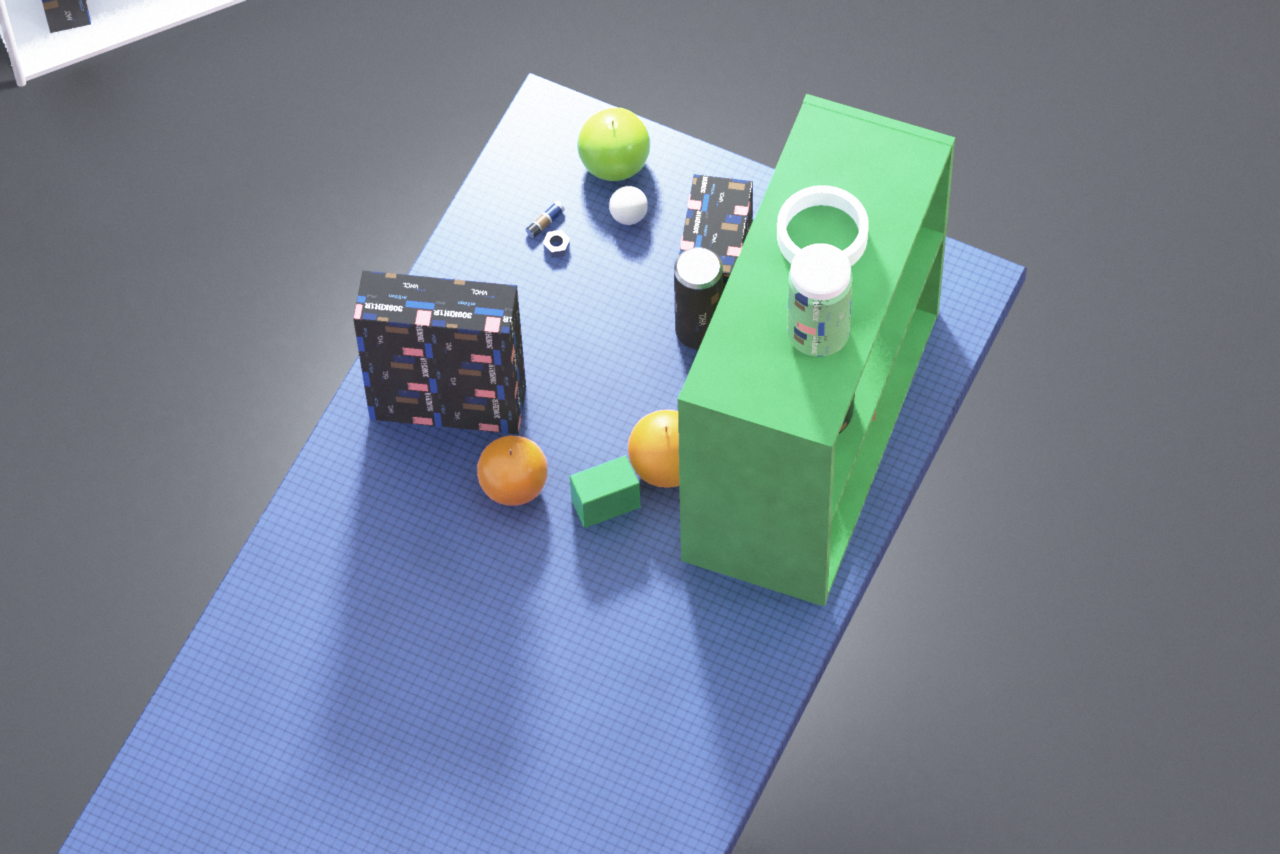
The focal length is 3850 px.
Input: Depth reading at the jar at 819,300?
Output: It's about 3.74 m away.
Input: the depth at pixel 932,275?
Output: Pixel 932,275 sits about 4.17 m away.
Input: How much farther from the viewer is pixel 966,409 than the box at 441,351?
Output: It's 1.01 m farther away.
